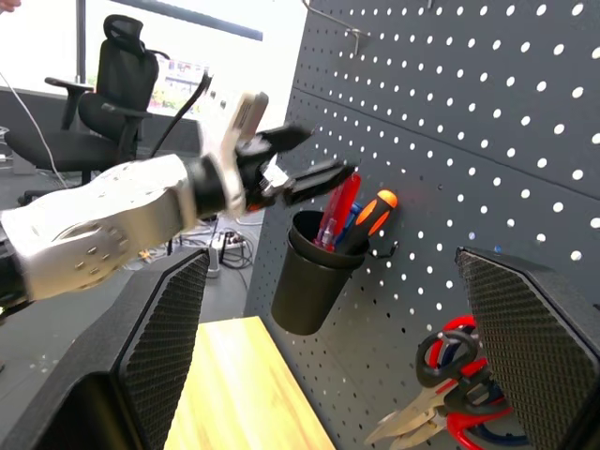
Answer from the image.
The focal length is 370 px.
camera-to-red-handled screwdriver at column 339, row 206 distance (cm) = 36.0
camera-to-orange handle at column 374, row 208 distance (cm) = 36.6
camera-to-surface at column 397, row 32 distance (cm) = 37.8
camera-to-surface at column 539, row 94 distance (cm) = 25.1
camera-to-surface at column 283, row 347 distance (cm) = 65.2
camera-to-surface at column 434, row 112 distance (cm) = 33.5
